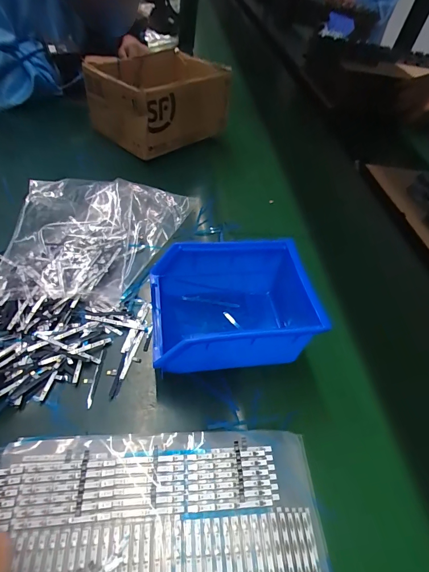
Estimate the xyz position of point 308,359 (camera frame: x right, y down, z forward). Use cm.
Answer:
(16.6, 12.9, 57.6)

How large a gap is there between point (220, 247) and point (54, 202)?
23.2 cm

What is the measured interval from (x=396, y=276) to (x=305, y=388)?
241mm

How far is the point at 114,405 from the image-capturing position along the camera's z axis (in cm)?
27.3

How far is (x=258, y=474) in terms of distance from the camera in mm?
244

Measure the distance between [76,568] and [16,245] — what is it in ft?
0.959

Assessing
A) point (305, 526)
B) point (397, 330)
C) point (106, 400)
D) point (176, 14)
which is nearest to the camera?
point (305, 526)

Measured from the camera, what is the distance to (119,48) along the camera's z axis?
2.569 feet

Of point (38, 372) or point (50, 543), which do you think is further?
point (38, 372)

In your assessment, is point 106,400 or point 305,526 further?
point 106,400

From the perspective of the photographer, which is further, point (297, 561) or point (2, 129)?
point (2, 129)

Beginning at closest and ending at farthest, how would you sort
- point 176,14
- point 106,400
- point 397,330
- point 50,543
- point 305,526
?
point 50,543 < point 305,526 < point 106,400 < point 397,330 < point 176,14

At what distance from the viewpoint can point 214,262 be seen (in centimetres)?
32.3

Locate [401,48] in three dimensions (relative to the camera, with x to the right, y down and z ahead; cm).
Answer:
(61.3, -77.9, 107.2)

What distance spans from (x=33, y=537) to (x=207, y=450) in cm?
12.3

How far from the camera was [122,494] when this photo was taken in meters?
0.228

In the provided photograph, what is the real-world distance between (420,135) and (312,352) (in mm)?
669

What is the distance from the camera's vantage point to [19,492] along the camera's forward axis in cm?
22.2

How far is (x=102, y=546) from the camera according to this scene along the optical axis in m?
0.208

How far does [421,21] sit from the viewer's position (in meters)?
1.027

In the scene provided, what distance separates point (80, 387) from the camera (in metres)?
0.282

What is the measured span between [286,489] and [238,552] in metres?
0.053

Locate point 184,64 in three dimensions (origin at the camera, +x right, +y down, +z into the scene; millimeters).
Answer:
(-57, -416, 613)
